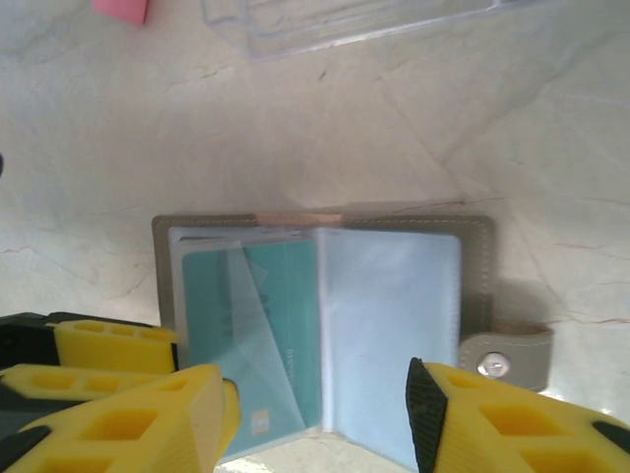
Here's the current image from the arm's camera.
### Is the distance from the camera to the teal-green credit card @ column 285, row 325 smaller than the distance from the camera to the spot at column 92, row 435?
No

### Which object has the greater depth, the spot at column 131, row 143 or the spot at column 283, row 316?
The spot at column 131, row 143

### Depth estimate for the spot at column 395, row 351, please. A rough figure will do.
150 mm

